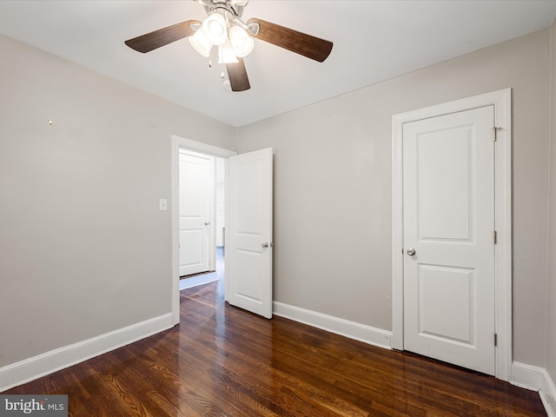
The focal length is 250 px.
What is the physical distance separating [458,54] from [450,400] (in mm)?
2532

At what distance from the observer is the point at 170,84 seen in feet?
8.04

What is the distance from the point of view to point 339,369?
2.01m

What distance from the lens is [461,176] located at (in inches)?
79.2

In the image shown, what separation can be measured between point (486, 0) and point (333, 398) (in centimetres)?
267

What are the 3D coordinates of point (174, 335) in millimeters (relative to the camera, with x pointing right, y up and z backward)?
(-1057, -1296, -2572)

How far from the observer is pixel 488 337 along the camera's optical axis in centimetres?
191

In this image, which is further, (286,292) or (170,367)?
(286,292)

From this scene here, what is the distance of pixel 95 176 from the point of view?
2.25m

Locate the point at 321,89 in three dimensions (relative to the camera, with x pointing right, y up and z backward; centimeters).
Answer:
(43, 120, -253)

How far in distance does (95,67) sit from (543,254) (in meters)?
3.79

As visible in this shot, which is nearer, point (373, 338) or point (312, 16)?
point (312, 16)

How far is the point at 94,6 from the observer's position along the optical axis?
1.54 meters

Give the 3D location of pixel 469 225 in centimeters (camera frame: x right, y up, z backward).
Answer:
(151, -13, -199)

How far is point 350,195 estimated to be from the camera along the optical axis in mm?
2580

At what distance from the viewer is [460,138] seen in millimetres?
2014

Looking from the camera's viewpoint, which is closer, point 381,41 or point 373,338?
point 381,41

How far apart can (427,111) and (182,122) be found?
2.51 meters

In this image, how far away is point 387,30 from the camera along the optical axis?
1.75 m

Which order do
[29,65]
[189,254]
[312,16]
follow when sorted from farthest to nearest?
[189,254], [29,65], [312,16]

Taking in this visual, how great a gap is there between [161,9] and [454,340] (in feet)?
10.4

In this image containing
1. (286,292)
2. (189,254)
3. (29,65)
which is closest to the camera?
(29,65)

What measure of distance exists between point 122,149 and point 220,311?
7.04 ft
